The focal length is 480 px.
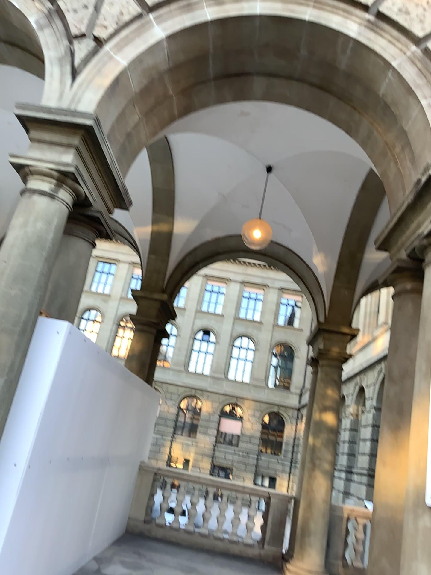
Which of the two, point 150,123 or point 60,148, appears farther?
point 150,123

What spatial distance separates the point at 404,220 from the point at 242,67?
203 centimetres

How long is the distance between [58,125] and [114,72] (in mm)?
658

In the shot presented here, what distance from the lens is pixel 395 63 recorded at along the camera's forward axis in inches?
143

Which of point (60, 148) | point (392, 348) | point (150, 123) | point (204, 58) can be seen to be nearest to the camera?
point (60, 148)

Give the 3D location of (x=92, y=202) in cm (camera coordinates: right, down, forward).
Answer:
(-99, -64, 385)

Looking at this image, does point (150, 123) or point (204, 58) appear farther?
point (150, 123)

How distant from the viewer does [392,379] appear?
12.4ft

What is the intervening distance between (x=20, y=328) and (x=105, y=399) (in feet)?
5.85

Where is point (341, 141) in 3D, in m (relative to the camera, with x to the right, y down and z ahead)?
(1.26, -1.39, 4.75)

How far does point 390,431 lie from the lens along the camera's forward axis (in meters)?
3.69

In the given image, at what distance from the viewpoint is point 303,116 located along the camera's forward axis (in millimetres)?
4773

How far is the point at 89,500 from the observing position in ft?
15.9

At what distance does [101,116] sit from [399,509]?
11.9 ft

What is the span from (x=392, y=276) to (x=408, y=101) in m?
1.39

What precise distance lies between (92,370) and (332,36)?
11.3ft

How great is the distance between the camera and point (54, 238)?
3.51 m

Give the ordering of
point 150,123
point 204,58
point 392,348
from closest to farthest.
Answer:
point 392,348
point 204,58
point 150,123

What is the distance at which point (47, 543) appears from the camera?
3.81 meters

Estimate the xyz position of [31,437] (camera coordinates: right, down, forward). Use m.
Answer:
(-1.24, 1.06, 3.22)

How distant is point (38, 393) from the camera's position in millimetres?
3260

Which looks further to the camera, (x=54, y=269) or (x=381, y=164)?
(x=381, y=164)

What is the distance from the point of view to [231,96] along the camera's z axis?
15.6 feet
